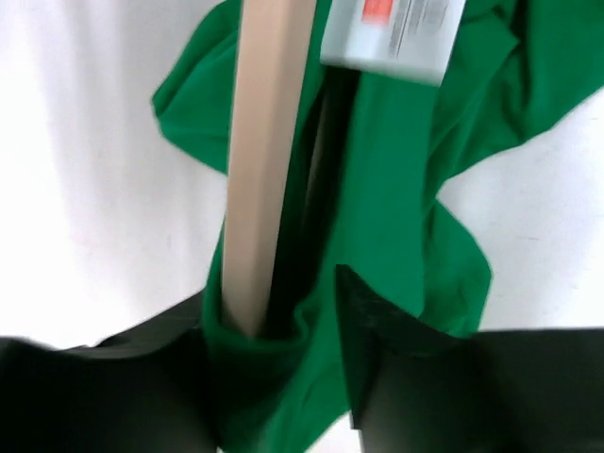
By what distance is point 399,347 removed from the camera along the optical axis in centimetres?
6.6

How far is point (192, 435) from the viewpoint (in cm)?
7.8

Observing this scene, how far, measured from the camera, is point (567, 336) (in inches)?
1.32

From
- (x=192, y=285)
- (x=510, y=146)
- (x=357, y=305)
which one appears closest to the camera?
(x=357, y=305)

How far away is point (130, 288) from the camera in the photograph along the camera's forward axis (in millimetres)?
364

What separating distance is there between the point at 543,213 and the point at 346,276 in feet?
0.58

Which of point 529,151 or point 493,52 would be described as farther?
point 529,151

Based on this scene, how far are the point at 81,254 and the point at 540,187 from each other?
406mm

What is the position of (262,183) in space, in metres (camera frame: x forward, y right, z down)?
(0.088, -0.010, -0.012)

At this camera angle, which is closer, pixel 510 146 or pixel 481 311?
pixel 510 146

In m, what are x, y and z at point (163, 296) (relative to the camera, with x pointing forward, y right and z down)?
(0.353, -0.135, 0.062)

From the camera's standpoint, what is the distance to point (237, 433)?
0.11m

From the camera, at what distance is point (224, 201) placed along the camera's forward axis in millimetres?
304

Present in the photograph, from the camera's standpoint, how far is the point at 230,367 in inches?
4.20

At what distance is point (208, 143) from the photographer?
26.8 cm

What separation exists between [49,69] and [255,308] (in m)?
0.35

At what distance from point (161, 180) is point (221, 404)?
0.845 ft
